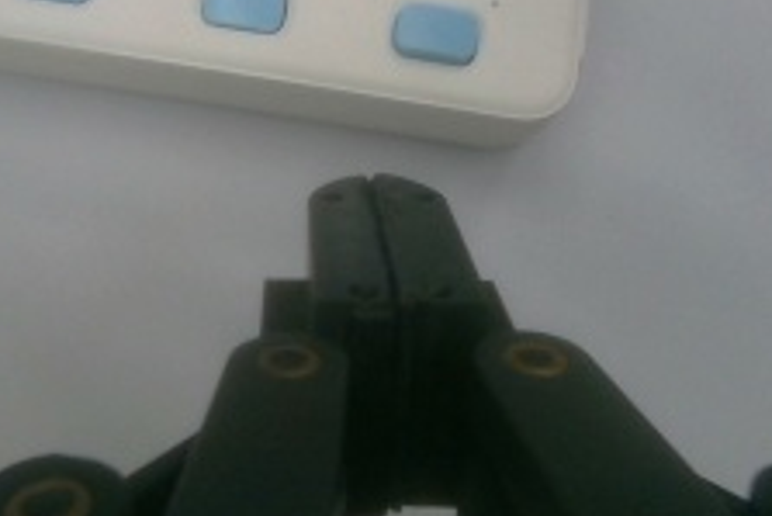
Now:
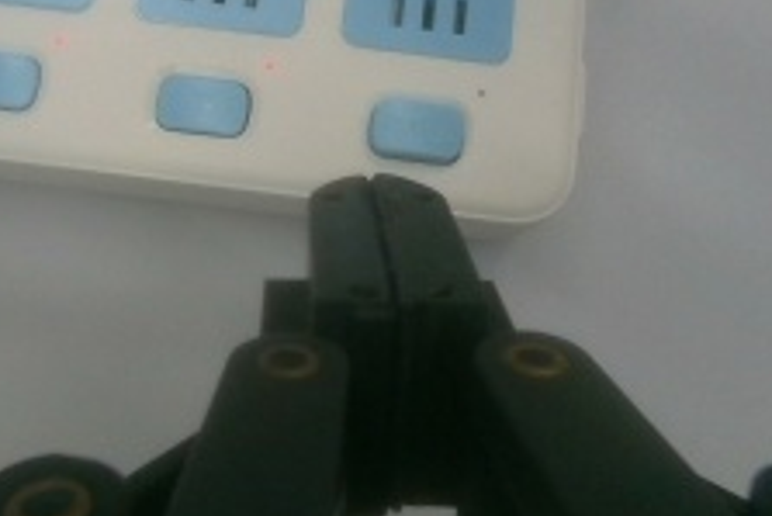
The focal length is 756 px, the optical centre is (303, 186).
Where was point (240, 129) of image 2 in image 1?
[278, 27]
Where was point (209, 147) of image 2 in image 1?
[248, 41]
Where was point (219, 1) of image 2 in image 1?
out of view
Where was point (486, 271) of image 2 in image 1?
[491, 179]
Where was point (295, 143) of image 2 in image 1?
[326, 41]
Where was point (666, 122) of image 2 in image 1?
[660, 52]
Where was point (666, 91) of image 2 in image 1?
[661, 24]
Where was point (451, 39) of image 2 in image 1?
out of view
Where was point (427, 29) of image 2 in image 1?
out of view
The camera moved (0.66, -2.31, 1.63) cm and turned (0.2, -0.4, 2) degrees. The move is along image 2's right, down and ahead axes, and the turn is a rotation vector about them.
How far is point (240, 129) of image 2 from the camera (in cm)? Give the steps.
In image 1: (278, 27)
Lens distortion: small
With the camera's turn undone = (278, 27) rotated by (-0.2, 0.4, -2) degrees = (278, 31)
Disparity in y = 31 − 129 = -98 px
Pixels from centre = 31 − 186 = -155 px
Depth = (focal length × move down − pixels from centre × move ahead) ÷ disparity = (756 × (-2.31) − (-155) × 1.63) ÷ (-98) = (-1746.36 − (-252.65)) ÷ (-98) = -1493.71 ÷ (-98) = 15.2 cm
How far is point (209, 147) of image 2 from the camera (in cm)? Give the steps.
In image 1: (248, 41)
Lens distortion: small
With the camera's turn undone = (248, 41) rotated by (-0.2, 0.4, -2) degrees = (248, 46)
Disparity in y = 46 − 147 = -101 px
Pixels from centre = 46 − 186 = -140 px
Depth = (focal length × move down − pixels from centre × move ahead) ÷ disparity = (756 × (-2.31) − (-140) × 1.63) ÷ (-101) = (-1746.36 − (-228.2)) ÷ (-101) = -1518.16 ÷ (-101) = 15.0 cm
